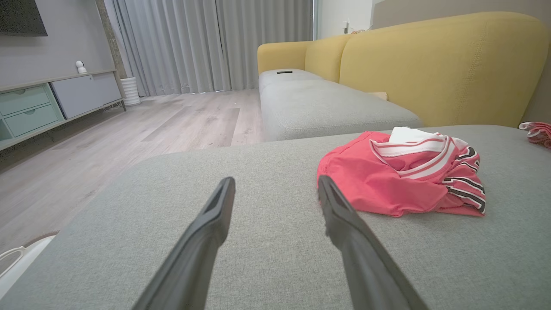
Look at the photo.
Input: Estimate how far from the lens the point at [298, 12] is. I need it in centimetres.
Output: 329.0
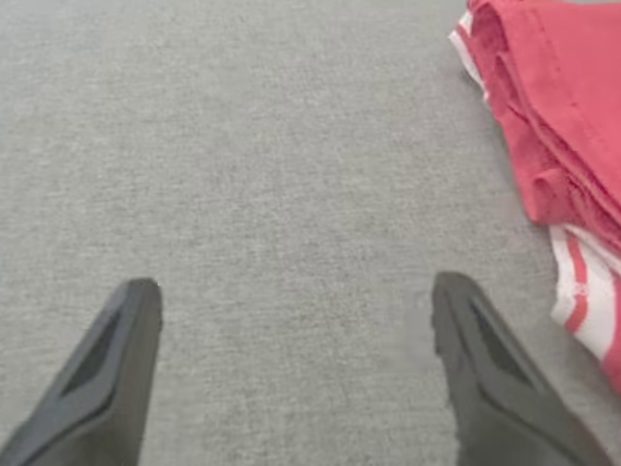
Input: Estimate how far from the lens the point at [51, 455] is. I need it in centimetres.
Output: 7.1
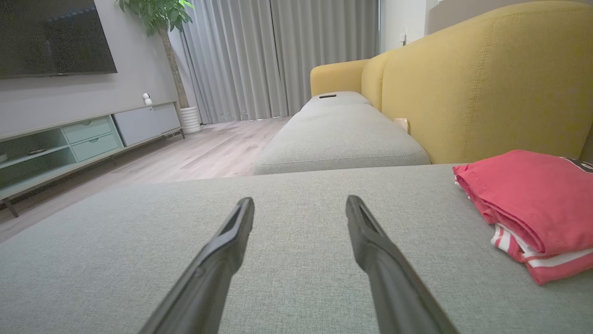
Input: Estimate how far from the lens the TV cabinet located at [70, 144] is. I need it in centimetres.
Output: 171.0
